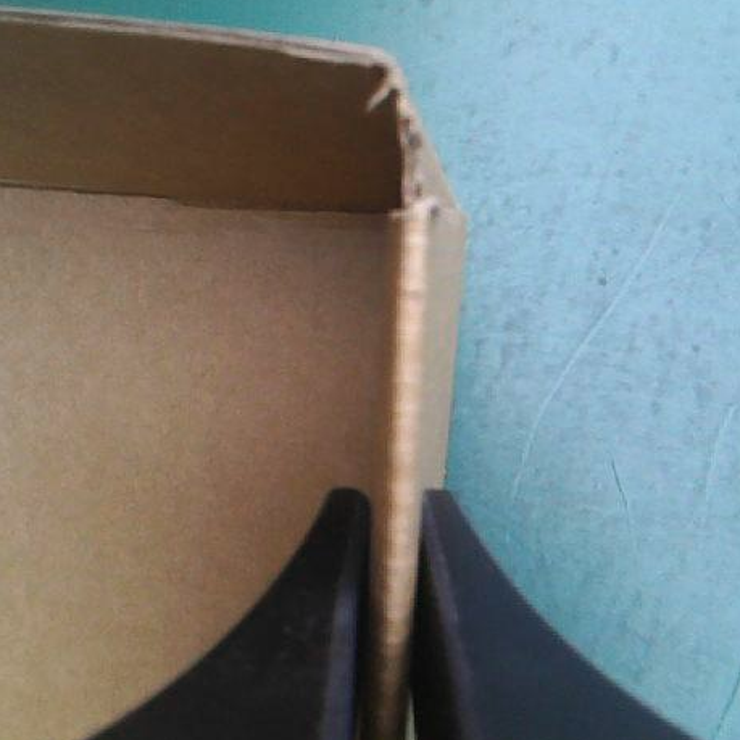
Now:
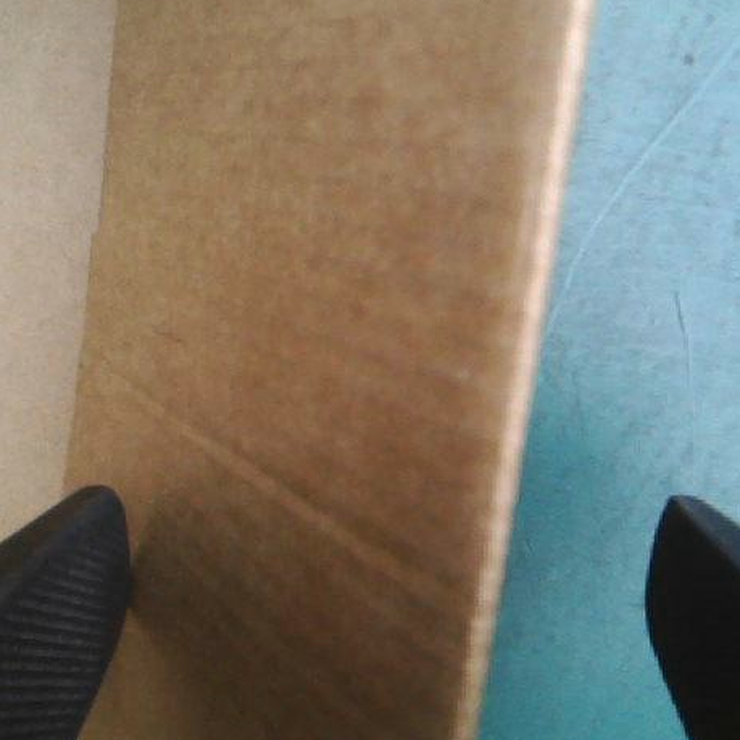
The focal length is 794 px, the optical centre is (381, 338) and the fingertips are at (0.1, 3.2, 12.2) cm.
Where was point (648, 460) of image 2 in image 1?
[605, 606]
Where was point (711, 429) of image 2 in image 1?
[654, 577]
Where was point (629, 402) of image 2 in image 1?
[584, 555]
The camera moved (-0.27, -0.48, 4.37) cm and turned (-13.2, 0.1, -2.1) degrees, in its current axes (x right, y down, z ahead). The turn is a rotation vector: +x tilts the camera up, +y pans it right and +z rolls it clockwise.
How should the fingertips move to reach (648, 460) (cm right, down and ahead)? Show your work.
In image 1: (605, 606)
Lens distortion: small
Without the rotation = (605, 606) rotated by (13.2, -0.1, 2.1) degrees = (586, 421)
Disparity in x = 586 - 648 = -62 px
Pixels from centre = 586 - 381 = 205 px
Depth = (focal length * move right - pixels from centre * move ahead) / disparity = (794 * (-0.27) - 205 * 4.37) / (-62) = (-214.38 - 895.85) / (-62) = -1110.23 / (-62) = 17.9 cm
Right of the camera = (x - centre x) * depth / focal length = (648 - 381) * 17.9 / 794 = 6.0 cm
Down from the camera = (y - centre y) * depth / focal length = (460 - 338) * 17.9 / 794 = 2.8 cm
From the fingertips = (right, down, depth) - fingertips = (6.0, 2.8, 17.9) - (0.1, 3.2, 12.2) = (5.9, -0.4, 5.7) cm
Between the fingers? no
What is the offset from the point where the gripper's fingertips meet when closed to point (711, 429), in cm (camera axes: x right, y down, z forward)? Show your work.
In image 1: (654, 577)
Lens distortion: small
Without the rotation = (654, 577) rotated by (13.2, -0.1, 2.1) degrees = (636, 396)
Disparity in x = 636 - 711 = -75 px
Pixels from centre = 636 - 381 = 255 px
Depth = (focal length * move right - pixels from centre * move ahead) / disparity = (794 * (-0.27) - 255 * 4.37) / (-75) = (-214.38 - 1114.35) / (-75) = -1328.73 / (-75) = 17.7 cm
Right of the camera = (x - centre x) * depth / focal length = (711 - 381) * 17.7 / 794 = 7.4 cm
Down from the camera = (y - centre y) * depth / focal length = (429 - 338) * 17.7 / 794 = 2.0 cm
From the fingertips = (right, down, depth) - fingertips = (7.4, 2.0, 17.7) - (0.1, 3.2, 12.2) = (7.3, -1.2, 5.5) cm
Between the fingers? no
